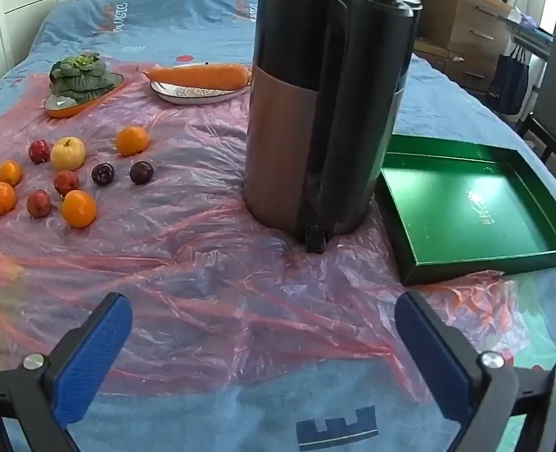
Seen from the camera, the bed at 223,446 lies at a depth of 17.7 centimetres.
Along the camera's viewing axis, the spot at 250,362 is 21.7 centimetres out.
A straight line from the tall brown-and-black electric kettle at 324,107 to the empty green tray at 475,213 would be 27.5 centimetres long.
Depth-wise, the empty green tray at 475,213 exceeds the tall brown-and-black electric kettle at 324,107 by 14.3 centimetres.
